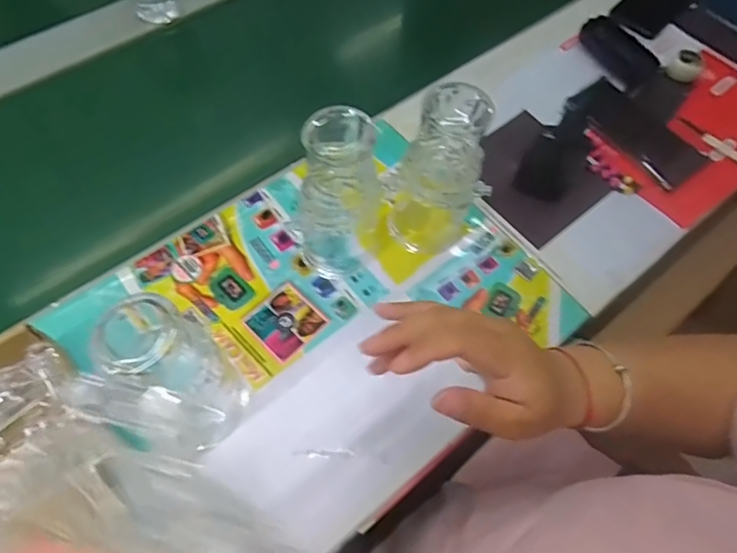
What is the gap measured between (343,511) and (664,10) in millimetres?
745

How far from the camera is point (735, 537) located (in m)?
0.24

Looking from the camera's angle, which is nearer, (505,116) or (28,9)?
(505,116)

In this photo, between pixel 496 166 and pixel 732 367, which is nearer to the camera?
pixel 732 367

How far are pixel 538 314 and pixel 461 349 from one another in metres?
0.24

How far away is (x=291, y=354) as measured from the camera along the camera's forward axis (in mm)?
460

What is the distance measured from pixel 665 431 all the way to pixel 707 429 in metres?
0.03

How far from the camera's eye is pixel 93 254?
1.11m

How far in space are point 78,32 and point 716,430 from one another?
2.778 feet

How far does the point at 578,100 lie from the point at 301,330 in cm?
50.4

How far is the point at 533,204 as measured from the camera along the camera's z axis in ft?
1.87

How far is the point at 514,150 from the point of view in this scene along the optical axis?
587mm

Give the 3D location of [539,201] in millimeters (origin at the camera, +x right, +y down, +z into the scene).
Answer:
(198, -87, 568)

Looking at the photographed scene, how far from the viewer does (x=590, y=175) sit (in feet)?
1.80

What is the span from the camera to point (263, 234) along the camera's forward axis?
0.51 meters

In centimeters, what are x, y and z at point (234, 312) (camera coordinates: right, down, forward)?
(-13.0, 3.5, 47.4)

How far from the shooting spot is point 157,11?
66.4 centimetres

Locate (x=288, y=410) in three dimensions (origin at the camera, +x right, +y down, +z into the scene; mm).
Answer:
(-70, 117, 429)

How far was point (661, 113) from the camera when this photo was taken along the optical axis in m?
0.66

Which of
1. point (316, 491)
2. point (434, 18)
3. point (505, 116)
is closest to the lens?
point (316, 491)

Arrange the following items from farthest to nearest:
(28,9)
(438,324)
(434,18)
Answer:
(28,9) > (434,18) > (438,324)

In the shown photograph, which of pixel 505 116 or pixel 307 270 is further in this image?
pixel 505 116

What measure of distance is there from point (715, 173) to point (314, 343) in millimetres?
575
